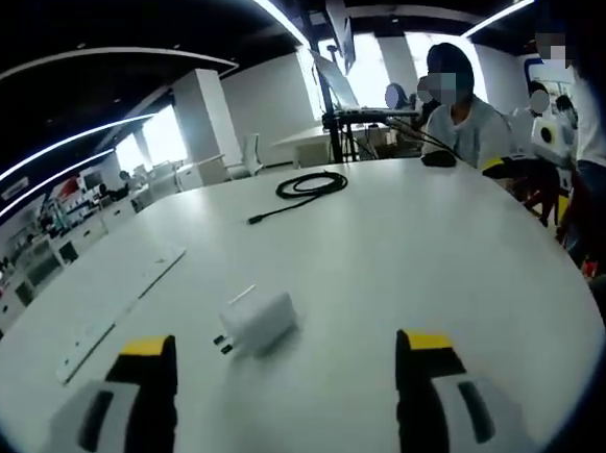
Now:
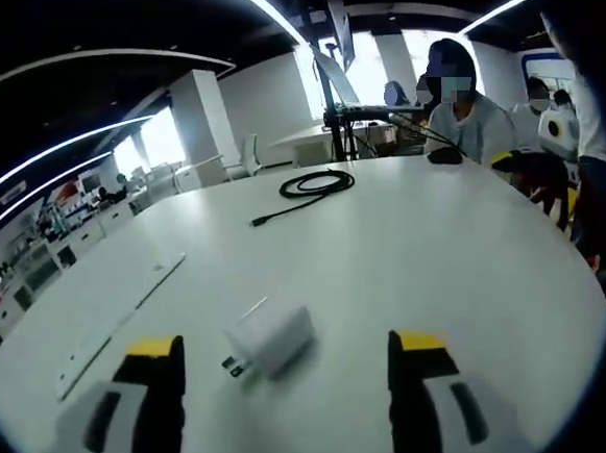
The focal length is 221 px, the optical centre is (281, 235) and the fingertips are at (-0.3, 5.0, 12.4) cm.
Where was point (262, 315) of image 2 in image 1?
[250, 300]
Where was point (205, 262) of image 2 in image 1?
[207, 258]
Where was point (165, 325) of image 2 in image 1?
[165, 315]
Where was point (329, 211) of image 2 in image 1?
[322, 211]
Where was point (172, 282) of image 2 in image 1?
[173, 274]
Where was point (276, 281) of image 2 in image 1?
[268, 274]
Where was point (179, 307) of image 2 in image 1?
[179, 297]
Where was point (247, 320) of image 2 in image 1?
[237, 304]
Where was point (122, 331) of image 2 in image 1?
[125, 320]
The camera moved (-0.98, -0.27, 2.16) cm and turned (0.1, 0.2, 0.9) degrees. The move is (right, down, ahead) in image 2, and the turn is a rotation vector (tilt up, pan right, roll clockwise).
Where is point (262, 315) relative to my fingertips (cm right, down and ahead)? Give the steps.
Same point in image 1: (250, 300)
Lens distortion: too large to triangulate
Estimated depth ≈ 13.0 cm
Right of the camera ≈ -1.2 cm
Down from the camera ≈ 5.0 cm
Offset = (right, down, depth) − fingertips = (-1.2, 5.0, 13.0) − (-0.3, 5.0, 12.4) = (-0.9, 0.0, 0.6) cm
Would the fingertips close on that exact spot? maybe
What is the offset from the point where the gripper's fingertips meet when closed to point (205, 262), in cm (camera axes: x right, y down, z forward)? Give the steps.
Same point in image 1: (207, 258)
Lens distortion: small
With the camera's turn undone = (207, 258) rotated by (-0.1, -0.2, -0.9) degrees = (207, 260)
Parallax in x = 207 − 205 = 2 px, too small to triangulate
Estimated depth ≈ 29.0 cm
Right of the camera ≈ -10.4 cm
Down from the camera ≈ 3.7 cm
Offset = (right, down, depth) − fingertips = (-10.4, 3.7, 29.0) − (-0.3, 5.0, 12.4) = (-10.1, -1.3, 16.6) cm
Would the fingertips close on that exact spot? no
